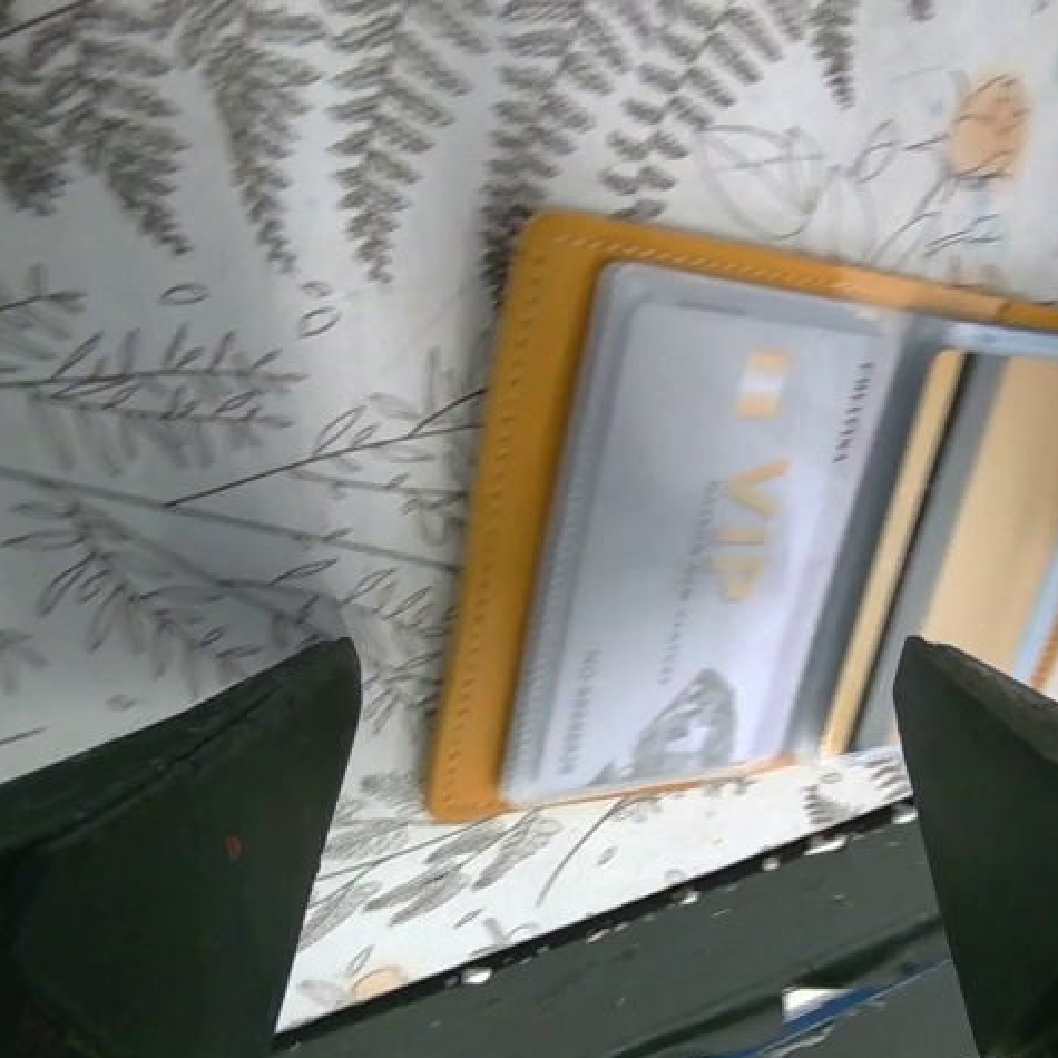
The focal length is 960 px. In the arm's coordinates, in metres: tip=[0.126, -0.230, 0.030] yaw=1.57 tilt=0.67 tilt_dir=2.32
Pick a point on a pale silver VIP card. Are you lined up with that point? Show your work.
Pale silver VIP card: at (727, 406)
Going straight down, the gripper lands at: (593, 630)
Offset right in the picture ≈ 0.023 m
Offset up in the picture ≈ 0.035 m
Picture right, in the arm's axes = (cos(yaw), sin(yaw)) = (cos(1.57), sin(1.57)) = (0.001, 1.000)
Picture up, in the arm's axes = (-sin(yaw), cos(yaw)) = (-1.000, 0.001)
Move = offset right × picture right + offset up × picture up = 0.023 × (0.001, 1.000) + 0.035 × (-1.000, 0.001) = (-0.035, 0.023) m
New position = tip + move = (0.126, -0.230) + (-0.035, 0.023) = (0.091, -0.207) m
Distance to move = √((-0.035)² + 0.023²) = 0.042 m
Lined up (within 0.02 m)? 0.042 ≥ 0.02, so no
